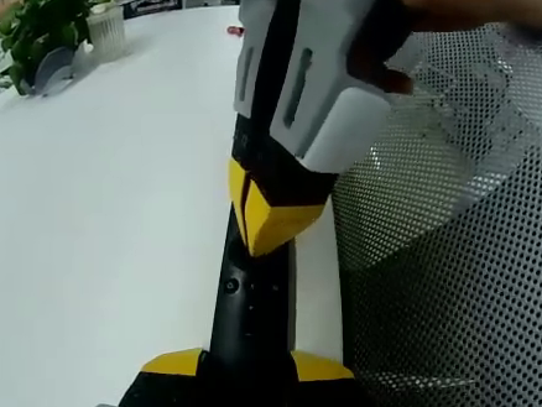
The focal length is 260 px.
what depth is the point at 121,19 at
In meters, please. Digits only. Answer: 0.395
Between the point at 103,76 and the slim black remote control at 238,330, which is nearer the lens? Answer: slim black remote control at 238,330
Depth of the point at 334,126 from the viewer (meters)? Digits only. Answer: 0.069
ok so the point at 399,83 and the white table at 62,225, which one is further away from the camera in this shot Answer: white table at 62,225
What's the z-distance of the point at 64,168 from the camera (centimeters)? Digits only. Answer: 20.4
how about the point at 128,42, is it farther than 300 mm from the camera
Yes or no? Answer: Yes.
